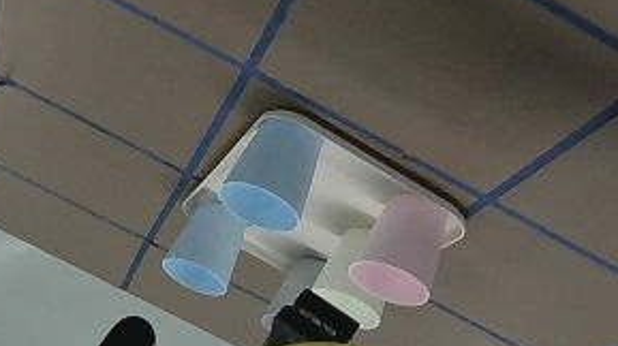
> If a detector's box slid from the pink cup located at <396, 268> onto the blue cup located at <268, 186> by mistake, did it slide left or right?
Left
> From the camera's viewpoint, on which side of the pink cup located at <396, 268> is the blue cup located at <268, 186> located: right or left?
Left
